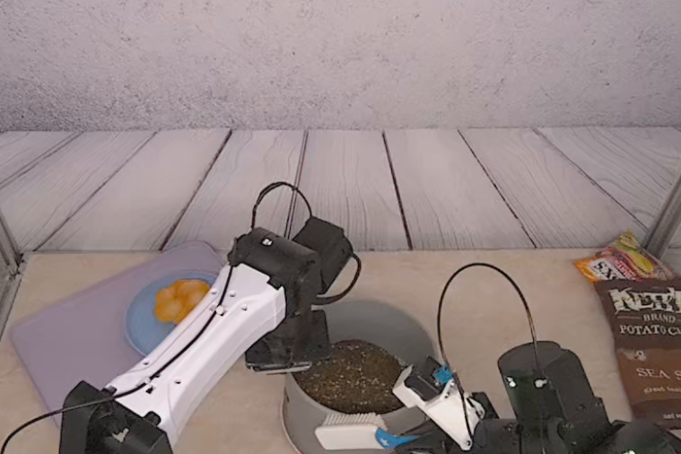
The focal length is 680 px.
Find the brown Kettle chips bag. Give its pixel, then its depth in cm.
(677, 379), 103.0 cm
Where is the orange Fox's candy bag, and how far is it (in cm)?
(624, 261), 117.5 cm
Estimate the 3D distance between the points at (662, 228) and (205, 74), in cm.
83.2
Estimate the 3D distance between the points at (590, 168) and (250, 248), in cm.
74.4
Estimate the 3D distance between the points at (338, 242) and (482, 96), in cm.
44.7
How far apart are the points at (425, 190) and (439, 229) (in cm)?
9.5
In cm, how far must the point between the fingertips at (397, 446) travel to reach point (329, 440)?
10.0
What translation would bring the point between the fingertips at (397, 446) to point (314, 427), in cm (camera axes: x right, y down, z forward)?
-9.0, -0.8, 7.0
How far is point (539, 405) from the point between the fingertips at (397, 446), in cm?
21.4
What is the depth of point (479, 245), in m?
1.268
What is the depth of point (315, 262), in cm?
65.7
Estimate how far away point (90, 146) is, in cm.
110.0
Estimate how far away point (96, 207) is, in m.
1.194
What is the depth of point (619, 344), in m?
1.078
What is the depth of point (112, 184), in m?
1.157
